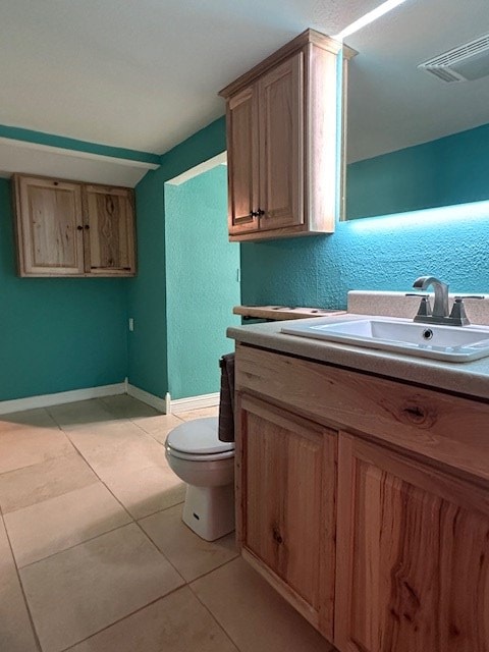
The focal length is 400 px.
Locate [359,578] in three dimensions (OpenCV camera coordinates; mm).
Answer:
(278, 612, 965)

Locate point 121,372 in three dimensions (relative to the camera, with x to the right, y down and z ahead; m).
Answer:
(-1.17, 0.44, 3.78)

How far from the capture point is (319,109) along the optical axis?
5.37ft

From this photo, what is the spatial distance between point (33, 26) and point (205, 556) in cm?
219

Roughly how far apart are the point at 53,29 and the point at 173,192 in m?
1.51

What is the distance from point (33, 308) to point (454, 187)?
3.20m

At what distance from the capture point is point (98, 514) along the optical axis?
1.85 metres

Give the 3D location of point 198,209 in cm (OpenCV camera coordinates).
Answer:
(-37, -94, 320)

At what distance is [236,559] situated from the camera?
5.10 ft

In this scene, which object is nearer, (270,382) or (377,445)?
(377,445)

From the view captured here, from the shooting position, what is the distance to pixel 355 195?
65.6 inches

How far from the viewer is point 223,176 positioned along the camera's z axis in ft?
10.7

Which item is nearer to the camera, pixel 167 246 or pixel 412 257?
pixel 412 257

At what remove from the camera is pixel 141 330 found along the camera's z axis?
11.5 feet

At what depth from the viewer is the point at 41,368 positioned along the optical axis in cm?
341

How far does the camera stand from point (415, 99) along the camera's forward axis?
4.75 ft

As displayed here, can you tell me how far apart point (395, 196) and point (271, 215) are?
0.55m

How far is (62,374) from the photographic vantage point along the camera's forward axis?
11.5 feet

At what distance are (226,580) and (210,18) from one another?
209 cm

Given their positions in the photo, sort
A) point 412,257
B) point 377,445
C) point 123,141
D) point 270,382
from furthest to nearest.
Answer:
1. point 123,141
2. point 412,257
3. point 270,382
4. point 377,445

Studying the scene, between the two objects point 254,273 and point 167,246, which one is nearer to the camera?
point 254,273

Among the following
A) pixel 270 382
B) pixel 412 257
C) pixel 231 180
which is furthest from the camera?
pixel 231 180

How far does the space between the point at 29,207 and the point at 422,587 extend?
131 inches
